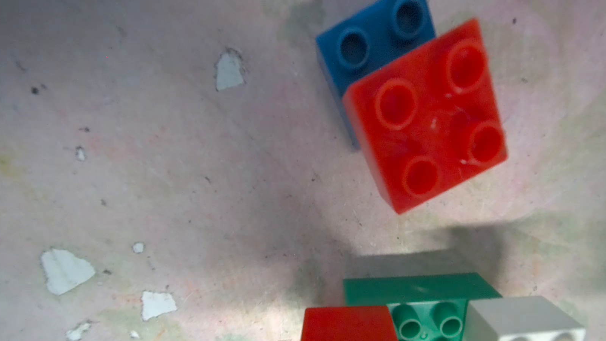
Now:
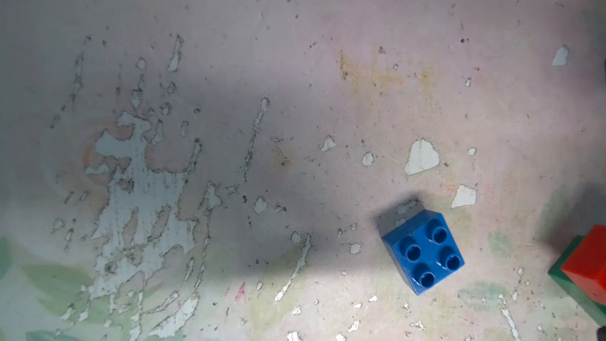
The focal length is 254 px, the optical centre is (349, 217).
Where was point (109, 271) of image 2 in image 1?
out of view
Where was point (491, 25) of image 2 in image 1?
[71, 50]
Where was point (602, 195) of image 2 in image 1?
[378, 259]
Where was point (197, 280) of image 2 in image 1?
out of view
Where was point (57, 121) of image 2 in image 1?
out of view
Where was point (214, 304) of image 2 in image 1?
out of view
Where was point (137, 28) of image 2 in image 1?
out of view
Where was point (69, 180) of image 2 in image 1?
out of view
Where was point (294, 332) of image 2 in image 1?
out of view
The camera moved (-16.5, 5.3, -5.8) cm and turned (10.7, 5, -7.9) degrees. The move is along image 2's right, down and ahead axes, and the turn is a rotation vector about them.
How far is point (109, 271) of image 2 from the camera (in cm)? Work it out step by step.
Match in image 1: out of view, so can't triangulate
Depth by eye ≈ 13.1 cm
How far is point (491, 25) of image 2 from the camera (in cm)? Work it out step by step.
Match in image 1: (71, 50)
Lens distortion: small, but non-square pixels can throw off triangulation
Depth by eye ≈ 13.9 cm
